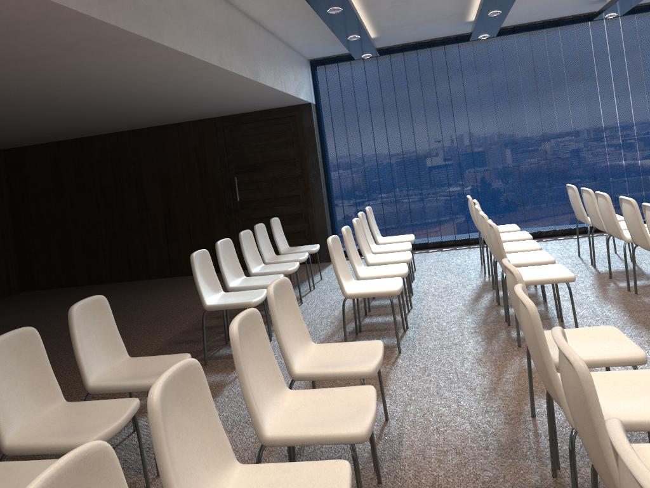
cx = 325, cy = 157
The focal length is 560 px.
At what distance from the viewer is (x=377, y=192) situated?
8594mm

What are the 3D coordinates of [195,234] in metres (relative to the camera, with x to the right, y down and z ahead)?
(-2.07, 1.22, 8.91)

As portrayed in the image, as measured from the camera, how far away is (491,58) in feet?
27.0

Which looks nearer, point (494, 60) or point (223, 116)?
point (494, 60)

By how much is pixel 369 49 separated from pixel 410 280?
3.10m

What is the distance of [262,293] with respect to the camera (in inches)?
189

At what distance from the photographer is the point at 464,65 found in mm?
8306

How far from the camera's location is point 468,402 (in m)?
3.27

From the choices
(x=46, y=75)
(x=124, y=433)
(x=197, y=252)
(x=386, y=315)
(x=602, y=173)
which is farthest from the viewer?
(x=602, y=173)

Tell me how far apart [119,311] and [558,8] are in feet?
22.8

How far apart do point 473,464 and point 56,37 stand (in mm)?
3260

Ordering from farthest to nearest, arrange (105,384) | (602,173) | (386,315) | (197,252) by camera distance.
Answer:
(602,173), (386,315), (197,252), (105,384)

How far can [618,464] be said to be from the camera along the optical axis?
112cm

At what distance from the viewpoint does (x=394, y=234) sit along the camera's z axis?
855cm

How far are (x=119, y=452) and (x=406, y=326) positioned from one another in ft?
8.14

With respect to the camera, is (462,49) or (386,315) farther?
(462,49)

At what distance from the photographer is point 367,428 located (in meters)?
2.14

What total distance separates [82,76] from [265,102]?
346 cm

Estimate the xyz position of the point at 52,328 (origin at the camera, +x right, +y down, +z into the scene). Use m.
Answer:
(-3.19, 2.00, 6.51)

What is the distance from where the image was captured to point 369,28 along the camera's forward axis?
7.18m

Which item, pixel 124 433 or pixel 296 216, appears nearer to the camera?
pixel 124 433

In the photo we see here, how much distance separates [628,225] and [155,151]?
22.6ft

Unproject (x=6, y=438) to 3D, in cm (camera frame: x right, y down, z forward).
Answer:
(-138, 122, 242)
